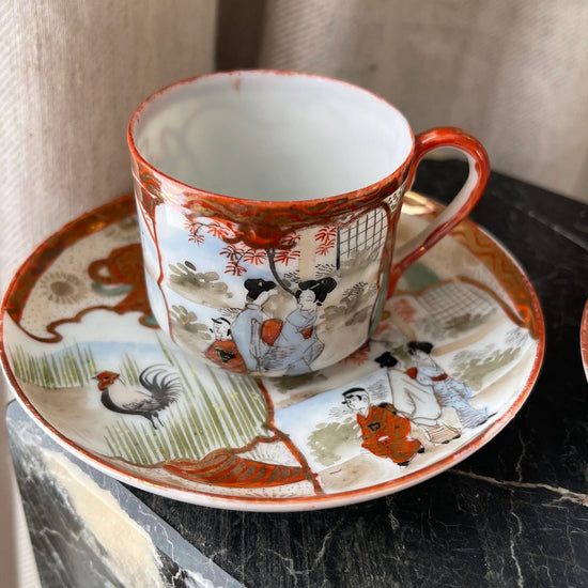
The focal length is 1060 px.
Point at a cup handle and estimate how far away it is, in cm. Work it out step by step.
Pixel: (454, 205)
Edge pixels: (390, 295), (467, 135)
Size in the image = sqrt((467 - 390)**2 + (295 - 135)**2) = 178 px
Actual size ~ 4.3 cm
Depth = focal length * actual size / size in the image = 1060 * 4.3 / 178 = 25.6 cm
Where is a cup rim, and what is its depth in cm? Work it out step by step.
Pixel: (254, 201)
Edge pixels: (126, 135), (411, 158)
Size in the image = sqrt((411 - 126)**2 + (158 - 135)**2) = 286 px
Actual size ~ 6.1 cm
Depth = focal length * actual size / size in the image = 1060 * 6.1 / 286 = 22.6 cm
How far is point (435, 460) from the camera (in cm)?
22.8
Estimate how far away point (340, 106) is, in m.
0.276
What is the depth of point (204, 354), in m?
0.251
